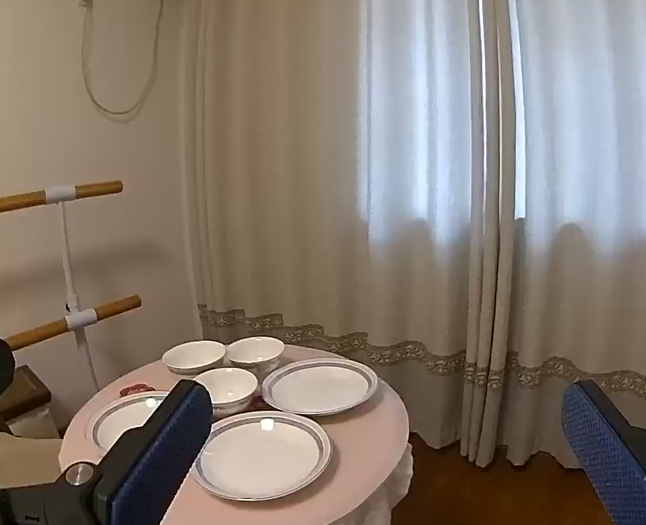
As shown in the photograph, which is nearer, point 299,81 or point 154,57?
point 299,81

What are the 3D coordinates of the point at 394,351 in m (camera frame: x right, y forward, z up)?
(0.251, 1.478, -0.321)

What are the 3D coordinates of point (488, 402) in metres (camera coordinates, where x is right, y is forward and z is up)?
(0.528, 1.253, -0.463)

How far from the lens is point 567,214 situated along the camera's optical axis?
1.07 meters

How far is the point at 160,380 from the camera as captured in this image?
79.0cm

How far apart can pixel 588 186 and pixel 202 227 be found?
1579 mm

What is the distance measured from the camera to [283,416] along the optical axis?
0.62 meters

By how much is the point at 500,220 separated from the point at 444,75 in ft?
1.56

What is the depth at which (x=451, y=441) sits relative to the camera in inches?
56.35

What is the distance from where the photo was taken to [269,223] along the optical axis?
165.7 cm

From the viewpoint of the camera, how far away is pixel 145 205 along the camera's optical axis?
1.94 meters

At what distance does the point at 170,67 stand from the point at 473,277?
69.33 inches

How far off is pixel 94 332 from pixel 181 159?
0.95 m

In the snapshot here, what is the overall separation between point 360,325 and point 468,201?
1.975ft

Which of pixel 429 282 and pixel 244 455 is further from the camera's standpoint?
pixel 429 282

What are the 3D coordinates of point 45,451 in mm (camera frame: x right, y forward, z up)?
(-758, 866, -489)

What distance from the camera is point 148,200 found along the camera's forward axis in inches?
76.74

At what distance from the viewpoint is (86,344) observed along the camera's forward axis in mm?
1439

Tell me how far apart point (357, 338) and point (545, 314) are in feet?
2.27

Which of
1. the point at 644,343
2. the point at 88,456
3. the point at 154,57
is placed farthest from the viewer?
the point at 154,57

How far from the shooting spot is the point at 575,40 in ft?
3.05

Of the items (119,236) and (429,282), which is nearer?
(429,282)

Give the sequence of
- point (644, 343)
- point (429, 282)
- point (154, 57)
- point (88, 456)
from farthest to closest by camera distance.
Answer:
1. point (154, 57)
2. point (429, 282)
3. point (644, 343)
4. point (88, 456)
